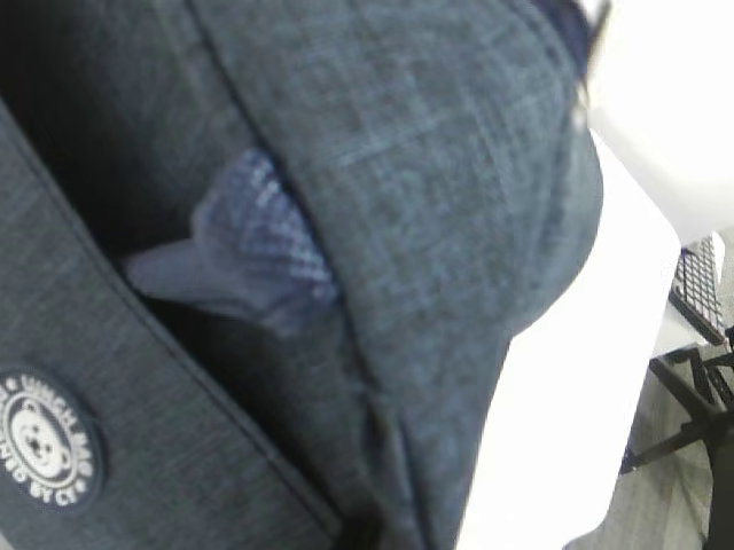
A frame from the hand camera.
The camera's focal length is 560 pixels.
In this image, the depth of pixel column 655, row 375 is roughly 160 cm.
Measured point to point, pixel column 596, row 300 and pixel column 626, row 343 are 4 cm apart.
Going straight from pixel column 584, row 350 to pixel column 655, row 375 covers 136 cm.
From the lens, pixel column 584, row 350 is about 43 cm away.
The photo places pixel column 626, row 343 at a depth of 46 cm.
